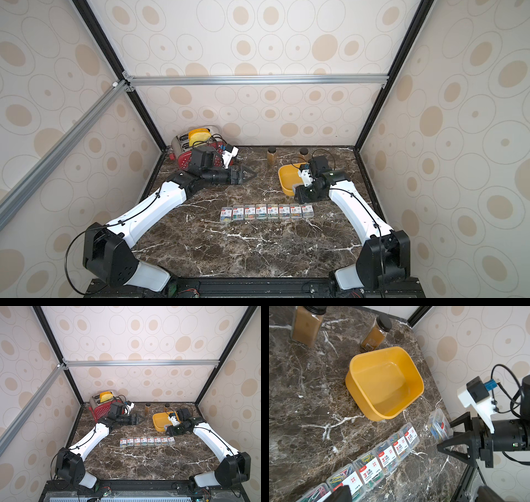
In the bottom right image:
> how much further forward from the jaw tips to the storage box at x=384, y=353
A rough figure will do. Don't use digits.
Thirty-eight centimetres.
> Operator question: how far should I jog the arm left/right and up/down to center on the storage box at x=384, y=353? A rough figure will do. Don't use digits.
Left by nine centimetres / up by five centimetres.
